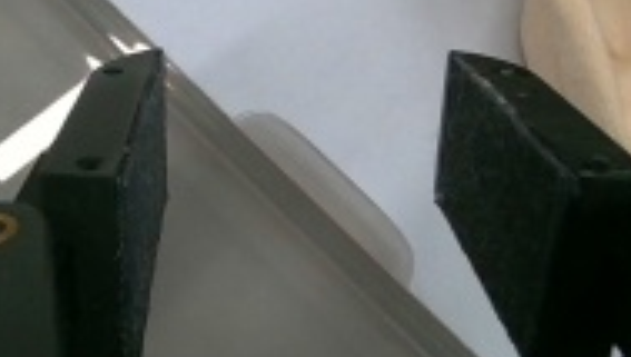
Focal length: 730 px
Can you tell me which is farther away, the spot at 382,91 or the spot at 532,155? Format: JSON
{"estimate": "spot at 382,91"}
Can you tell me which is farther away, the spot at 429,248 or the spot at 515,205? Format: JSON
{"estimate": "spot at 429,248"}
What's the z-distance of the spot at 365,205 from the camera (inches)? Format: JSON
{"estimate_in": 5.6}
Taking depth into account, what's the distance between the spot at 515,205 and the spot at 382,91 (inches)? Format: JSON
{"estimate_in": 2.7}
